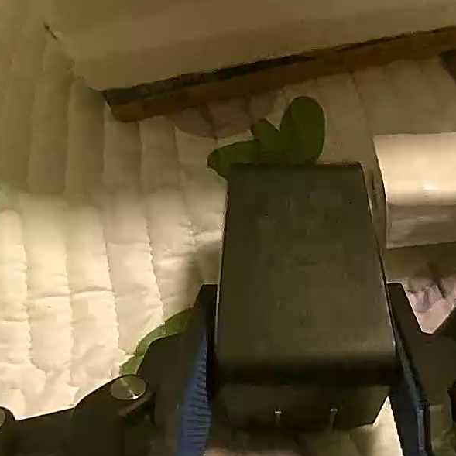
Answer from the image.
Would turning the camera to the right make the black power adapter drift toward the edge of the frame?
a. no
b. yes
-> a.
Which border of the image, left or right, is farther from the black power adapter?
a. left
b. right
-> a.
